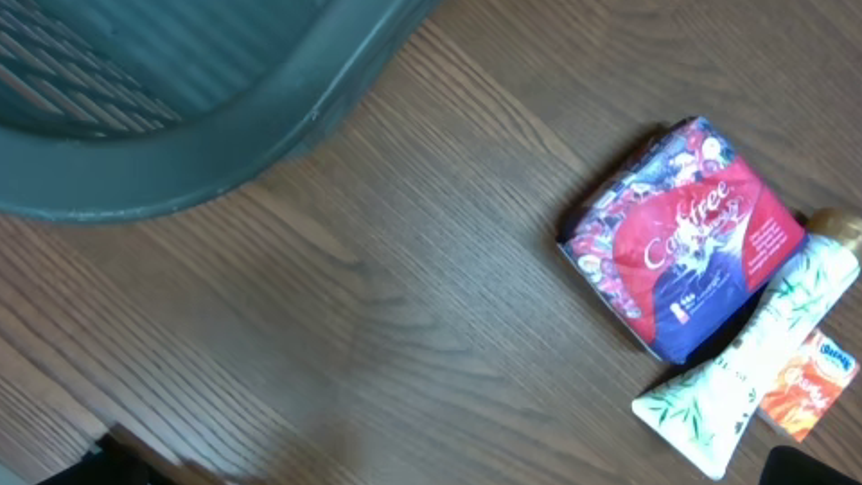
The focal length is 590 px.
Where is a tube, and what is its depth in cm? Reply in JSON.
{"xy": [697, 408], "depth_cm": 40.3}
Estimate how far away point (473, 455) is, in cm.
42.9
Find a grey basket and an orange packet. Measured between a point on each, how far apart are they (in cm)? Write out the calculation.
Grey basket: at (149, 45), depth ≈ 39.1 cm
Orange packet: at (821, 369), depth ≈ 42.5 cm
Difference across the image ≈ 52.7 cm
Depth difference = 42.5 - 39.1 = 3.4 cm
Total distance = √(difference across the image² + depth difference²) = √(52.7² + 3.4²) = 52.8 cm
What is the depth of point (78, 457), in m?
0.40
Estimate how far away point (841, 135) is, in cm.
45.4
